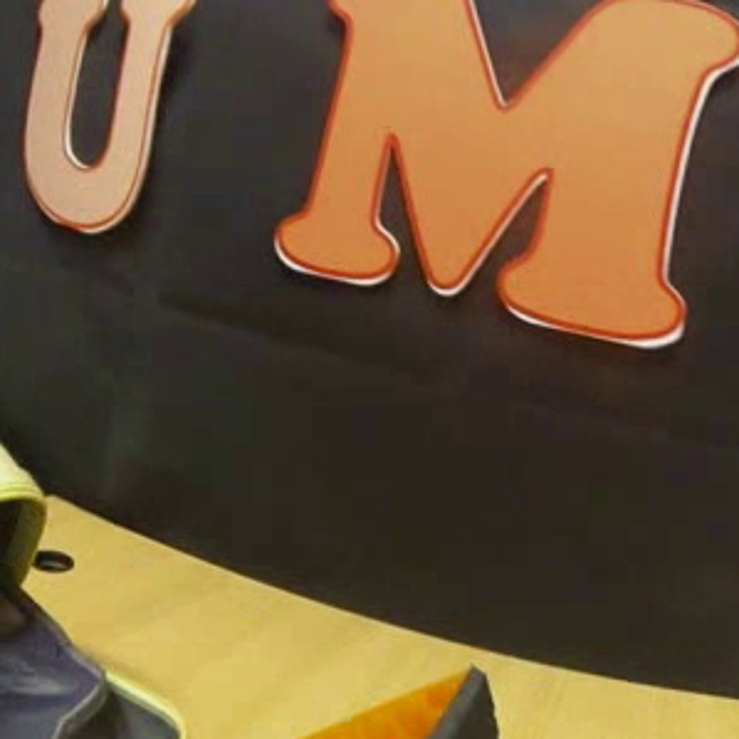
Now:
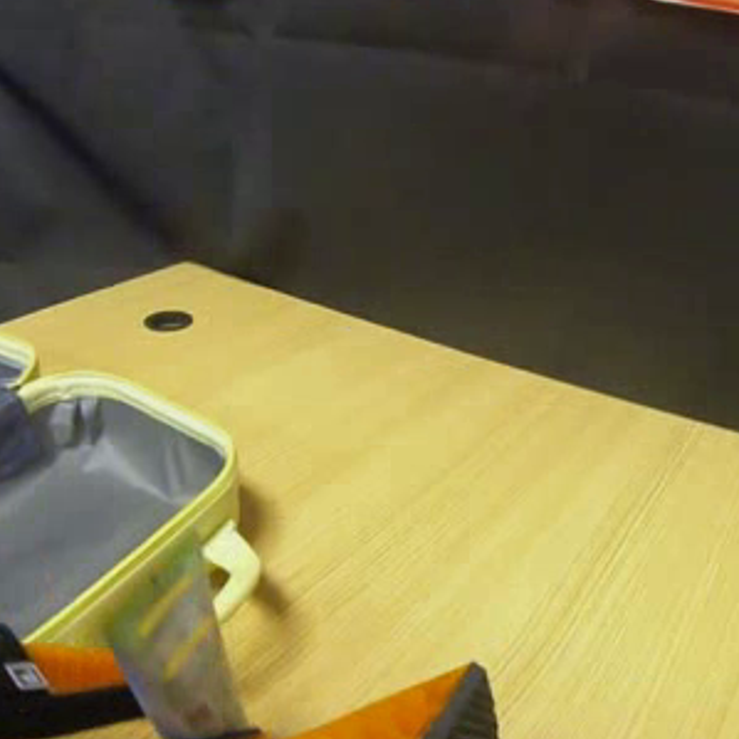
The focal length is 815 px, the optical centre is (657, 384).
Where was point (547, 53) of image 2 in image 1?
[429, 358]
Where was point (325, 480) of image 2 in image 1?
[239, 724]
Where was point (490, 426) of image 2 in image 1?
[375, 688]
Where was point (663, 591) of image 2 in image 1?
out of view
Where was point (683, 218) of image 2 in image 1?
[544, 507]
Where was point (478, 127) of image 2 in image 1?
[356, 415]
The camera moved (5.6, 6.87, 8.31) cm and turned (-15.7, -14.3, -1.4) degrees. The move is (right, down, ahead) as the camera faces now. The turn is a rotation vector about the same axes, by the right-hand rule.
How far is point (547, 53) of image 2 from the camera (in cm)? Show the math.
Match in image 1: (429, 358)
Lens distortion: too large to triangulate
Depth by eye ≈ 55.6 cm
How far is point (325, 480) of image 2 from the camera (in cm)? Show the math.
Match in image 1: (239, 724)
Lens distortion: too large to triangulate
Depth by eye ≈ 54.1 cm
